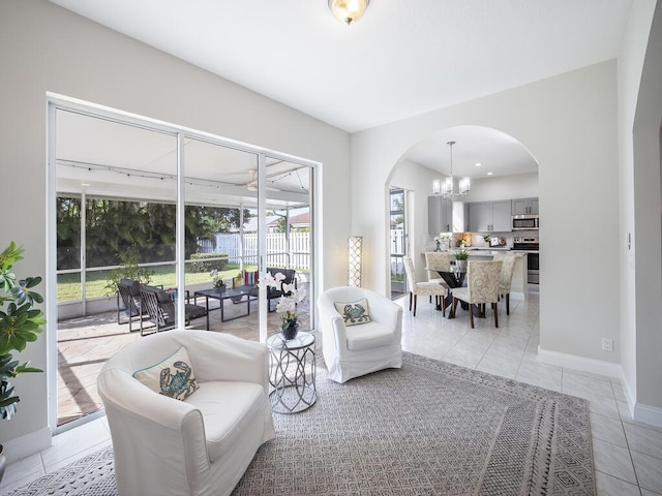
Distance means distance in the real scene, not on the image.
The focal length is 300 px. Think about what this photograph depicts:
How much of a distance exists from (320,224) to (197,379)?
2652 mm

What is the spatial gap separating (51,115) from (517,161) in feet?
24.6

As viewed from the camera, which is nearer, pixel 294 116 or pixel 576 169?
pixel 576 169

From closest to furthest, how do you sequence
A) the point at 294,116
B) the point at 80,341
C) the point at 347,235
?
the point at 80,341, the point at 294,116, the point at 347,235

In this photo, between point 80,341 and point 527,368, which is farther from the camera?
point 527,368

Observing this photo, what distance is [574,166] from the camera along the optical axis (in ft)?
9.90

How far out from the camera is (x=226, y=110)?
3121 mm

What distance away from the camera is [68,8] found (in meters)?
2.14

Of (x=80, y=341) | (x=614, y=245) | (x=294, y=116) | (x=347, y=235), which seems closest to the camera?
(x=80, y=341)

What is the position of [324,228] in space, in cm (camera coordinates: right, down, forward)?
(-10, -27, 429)

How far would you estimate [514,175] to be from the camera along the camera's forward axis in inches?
311

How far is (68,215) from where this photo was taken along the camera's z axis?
2.29m

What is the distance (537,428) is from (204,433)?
7.34ft

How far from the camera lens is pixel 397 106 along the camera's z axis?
380 cm

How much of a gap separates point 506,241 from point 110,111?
864cm

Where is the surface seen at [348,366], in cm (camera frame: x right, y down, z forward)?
(16, 112, 284)

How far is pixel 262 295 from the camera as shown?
361 cm

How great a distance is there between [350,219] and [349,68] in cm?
225

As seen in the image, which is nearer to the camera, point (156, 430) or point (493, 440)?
point (156, 430)

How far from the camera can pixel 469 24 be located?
2336 millimetres

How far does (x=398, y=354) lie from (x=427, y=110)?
3.04 metres

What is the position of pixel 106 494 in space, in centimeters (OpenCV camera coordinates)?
(-125, 137, 167)

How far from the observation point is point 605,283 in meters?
2.90
